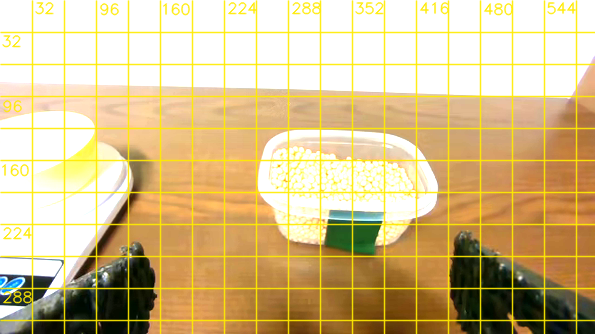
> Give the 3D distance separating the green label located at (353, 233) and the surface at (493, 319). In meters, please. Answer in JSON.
{"value_m": 0.204}
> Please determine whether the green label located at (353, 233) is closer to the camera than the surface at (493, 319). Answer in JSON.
{"value": false}
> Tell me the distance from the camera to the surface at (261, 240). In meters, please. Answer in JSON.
{"value_m": 0.302}
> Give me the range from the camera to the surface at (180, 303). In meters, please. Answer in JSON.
{"value_m": 0.247}
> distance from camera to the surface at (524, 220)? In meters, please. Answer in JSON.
{"value_m": 0.332}
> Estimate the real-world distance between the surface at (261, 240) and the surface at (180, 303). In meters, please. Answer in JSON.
{"value_m": 0.091}
